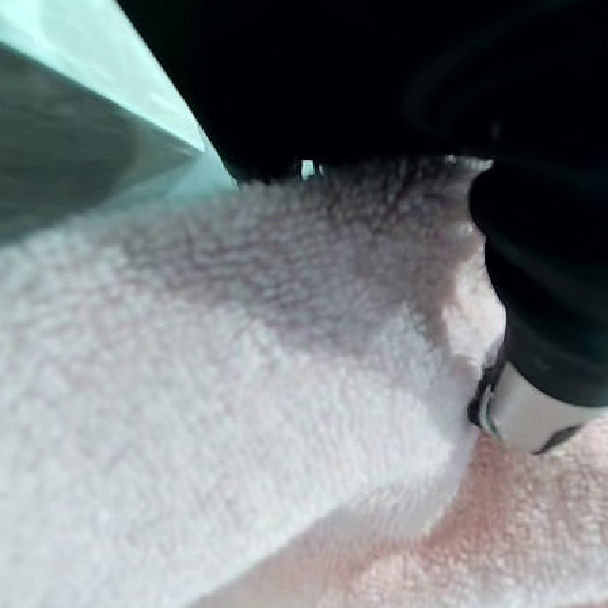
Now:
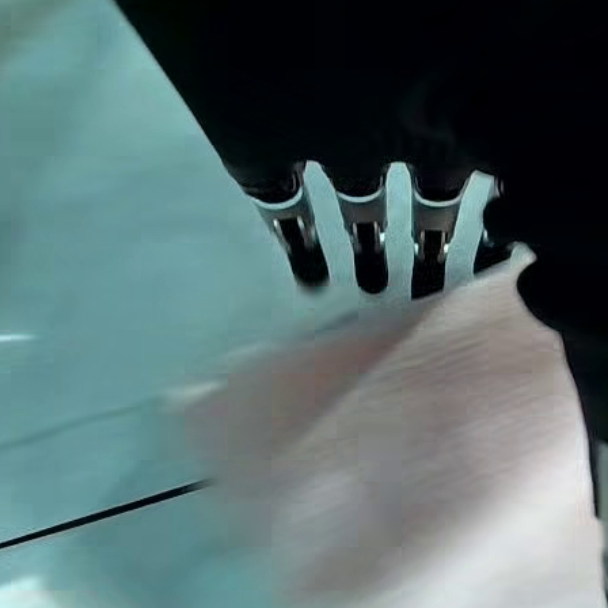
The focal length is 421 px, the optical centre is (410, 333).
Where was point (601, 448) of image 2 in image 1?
on the gripper
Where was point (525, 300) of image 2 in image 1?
on the gripper
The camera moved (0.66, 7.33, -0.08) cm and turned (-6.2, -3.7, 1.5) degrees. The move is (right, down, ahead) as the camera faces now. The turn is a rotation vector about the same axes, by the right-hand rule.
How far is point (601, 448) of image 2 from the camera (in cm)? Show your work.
Same point in image 1: it moves with the camera, so can't triangulate
Depth ~ 7.9 cm
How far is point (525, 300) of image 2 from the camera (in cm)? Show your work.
Same point in image 1: it moves with the camera, so can't triangulate
Depth ~ 8.4 cm
